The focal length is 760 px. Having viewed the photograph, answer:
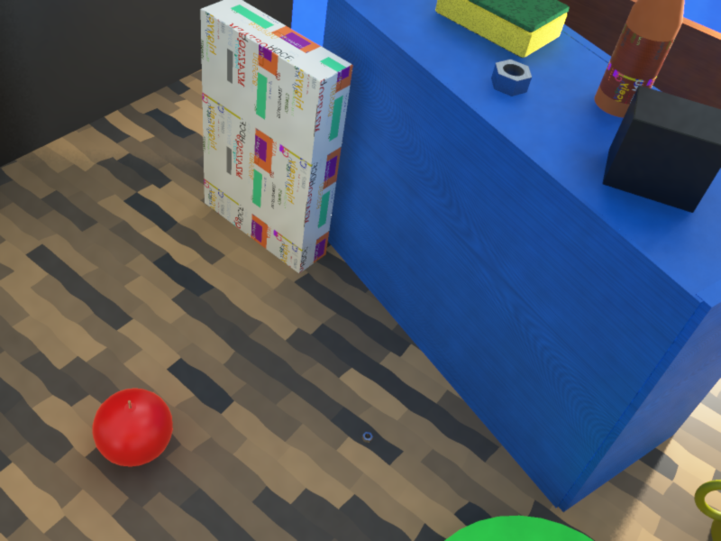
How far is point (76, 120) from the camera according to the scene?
109.3 cm

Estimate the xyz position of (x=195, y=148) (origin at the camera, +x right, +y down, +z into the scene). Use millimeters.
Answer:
(-243, -179, 1111)

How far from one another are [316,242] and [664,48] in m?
0.464

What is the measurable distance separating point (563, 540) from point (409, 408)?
21.0cm

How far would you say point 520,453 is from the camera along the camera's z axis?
0.810m

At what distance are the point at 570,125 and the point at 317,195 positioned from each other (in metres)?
0.317

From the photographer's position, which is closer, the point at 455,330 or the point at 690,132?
the point at 690,132

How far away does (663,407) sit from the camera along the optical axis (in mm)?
713

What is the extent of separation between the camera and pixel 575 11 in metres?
1.235

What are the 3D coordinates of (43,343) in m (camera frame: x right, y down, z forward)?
(-0.353, 0.082, 0.844)

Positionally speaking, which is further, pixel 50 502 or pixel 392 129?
pixel 392 129

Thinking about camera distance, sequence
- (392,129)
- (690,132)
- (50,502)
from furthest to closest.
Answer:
1. (392,129)
2. (50,502)
3. (690,132)

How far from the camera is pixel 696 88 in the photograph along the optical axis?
1.180 m

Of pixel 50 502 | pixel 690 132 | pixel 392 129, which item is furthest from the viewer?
pixel 392 129

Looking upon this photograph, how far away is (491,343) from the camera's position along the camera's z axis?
0.785 metres

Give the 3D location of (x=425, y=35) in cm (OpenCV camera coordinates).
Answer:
(6.6, -23.7, 76.5)

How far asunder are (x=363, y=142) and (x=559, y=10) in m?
0.247

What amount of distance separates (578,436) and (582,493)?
9.4 cm

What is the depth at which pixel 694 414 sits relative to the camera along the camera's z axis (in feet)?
2.948

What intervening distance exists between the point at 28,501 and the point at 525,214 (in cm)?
53.8

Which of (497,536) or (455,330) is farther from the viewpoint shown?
(455,330)

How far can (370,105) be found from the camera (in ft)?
2.688

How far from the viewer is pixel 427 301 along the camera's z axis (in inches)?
33.85
